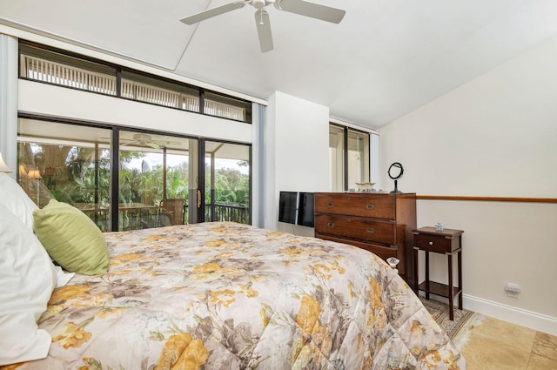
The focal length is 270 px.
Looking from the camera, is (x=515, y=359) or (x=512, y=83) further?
(x=512, y=83)

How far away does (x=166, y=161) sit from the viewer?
311 cm

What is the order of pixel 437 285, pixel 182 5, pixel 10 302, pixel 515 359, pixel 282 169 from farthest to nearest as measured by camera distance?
pixel 282 169
pixel 437 285
pixel 182 5
pixel 515 359
pixel 10 302

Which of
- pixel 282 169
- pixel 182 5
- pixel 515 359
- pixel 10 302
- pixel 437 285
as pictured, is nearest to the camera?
pixel 10 302

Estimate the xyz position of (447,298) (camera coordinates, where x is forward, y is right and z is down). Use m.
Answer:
(2.65, 1.66, 1.11)

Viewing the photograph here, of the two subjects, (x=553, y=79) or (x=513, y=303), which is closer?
(x=513, y=303)

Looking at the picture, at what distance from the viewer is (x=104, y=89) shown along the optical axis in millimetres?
2643

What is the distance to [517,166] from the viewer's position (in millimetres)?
3049

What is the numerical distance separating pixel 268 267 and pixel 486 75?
3.86m

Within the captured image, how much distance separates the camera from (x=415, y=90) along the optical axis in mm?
3717

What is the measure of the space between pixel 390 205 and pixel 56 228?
2504 mm

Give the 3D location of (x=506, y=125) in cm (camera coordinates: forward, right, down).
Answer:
(317, 266, -69)

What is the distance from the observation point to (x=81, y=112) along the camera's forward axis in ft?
8.12

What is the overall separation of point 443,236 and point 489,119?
6.09 ft

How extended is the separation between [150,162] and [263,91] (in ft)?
5.38

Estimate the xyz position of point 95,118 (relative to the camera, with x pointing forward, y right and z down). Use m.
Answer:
(2.55, -1.72, -0.62)

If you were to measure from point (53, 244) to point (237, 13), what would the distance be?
225 centimetres

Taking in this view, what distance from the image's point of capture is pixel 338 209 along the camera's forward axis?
10.1 feet

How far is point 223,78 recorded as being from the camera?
3166 millimetres

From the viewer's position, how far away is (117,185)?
2.74 meters

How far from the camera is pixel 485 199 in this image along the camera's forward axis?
2580 mm

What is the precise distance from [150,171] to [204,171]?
0.62 meters

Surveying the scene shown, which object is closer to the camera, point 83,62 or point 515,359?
point 515,359
